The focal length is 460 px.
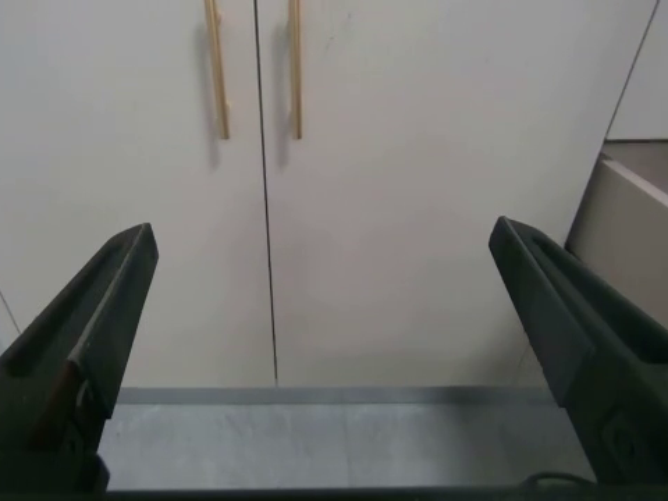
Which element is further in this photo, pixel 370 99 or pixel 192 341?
pixel 192 341

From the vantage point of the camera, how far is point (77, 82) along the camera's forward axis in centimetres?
46.7

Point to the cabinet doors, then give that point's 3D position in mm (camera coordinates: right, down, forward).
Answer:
(273,167), at (-72, -99, 543)

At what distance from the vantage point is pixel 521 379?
0.792m

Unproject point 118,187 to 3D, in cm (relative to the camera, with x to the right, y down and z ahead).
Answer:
(-26.3, -7.8, 53.7)

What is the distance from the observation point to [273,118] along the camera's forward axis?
51.0 cm

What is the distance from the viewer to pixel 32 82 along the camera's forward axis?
46.2 cm

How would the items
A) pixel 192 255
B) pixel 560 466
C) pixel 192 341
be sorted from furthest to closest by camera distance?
pixel 560 466 → pixel 192 341 → pixel 192 255

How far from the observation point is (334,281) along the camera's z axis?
0.646 metres

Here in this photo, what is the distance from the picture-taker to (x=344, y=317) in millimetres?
684

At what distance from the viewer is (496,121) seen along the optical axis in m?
0.538

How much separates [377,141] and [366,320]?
0.280 metres

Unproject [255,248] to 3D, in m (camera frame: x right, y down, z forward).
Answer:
(-0.105, -0.003, 0.603)

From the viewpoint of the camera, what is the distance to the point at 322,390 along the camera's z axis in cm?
81.3

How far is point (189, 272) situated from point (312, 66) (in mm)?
315

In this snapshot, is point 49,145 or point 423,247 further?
point 423,247

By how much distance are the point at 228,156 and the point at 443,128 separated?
251mm
